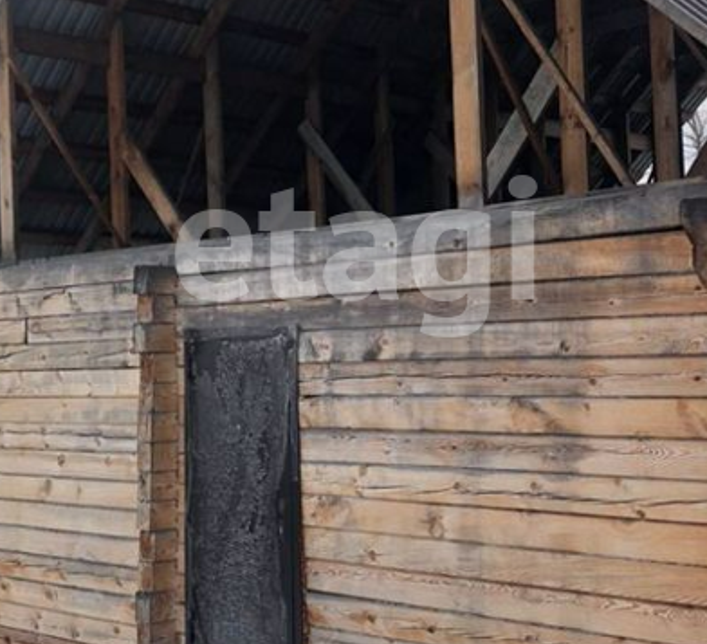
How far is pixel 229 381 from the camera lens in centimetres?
870

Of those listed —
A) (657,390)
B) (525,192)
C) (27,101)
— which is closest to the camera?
(657,390)

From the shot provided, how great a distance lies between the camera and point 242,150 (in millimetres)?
12618

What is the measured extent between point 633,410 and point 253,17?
6365 millimetres

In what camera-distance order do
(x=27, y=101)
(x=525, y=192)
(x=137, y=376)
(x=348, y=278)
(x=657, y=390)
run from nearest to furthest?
(x=657, y=390), (x=348, y=278), (x=137, y=376), (x=27, y=101), (x=525, y=192)

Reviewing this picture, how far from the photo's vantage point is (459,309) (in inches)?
290

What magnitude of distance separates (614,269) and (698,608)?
1683 mm

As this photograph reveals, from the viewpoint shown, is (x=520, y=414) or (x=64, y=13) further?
(x=64, y=13)

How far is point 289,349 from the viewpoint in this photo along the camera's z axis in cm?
828

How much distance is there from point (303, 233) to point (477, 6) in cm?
184

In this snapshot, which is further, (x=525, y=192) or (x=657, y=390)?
(x=525, y=192)

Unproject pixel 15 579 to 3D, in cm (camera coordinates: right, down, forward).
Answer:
(-264, 201, 1049)

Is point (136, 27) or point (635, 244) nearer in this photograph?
point (635, 244)

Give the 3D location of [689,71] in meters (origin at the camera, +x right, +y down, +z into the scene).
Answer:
(3.81, -2.83, 14.90)

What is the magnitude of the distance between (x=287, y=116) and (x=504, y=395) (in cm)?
636

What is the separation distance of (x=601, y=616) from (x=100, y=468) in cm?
429

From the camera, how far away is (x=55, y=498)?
33.2 ft

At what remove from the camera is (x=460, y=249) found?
7.33m

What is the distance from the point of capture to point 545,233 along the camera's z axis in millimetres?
6920

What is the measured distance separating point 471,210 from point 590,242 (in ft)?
2.56

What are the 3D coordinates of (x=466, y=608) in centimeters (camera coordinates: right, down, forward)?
(62, 157, 735)

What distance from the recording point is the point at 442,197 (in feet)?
45.9

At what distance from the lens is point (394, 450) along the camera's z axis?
770 centimetres
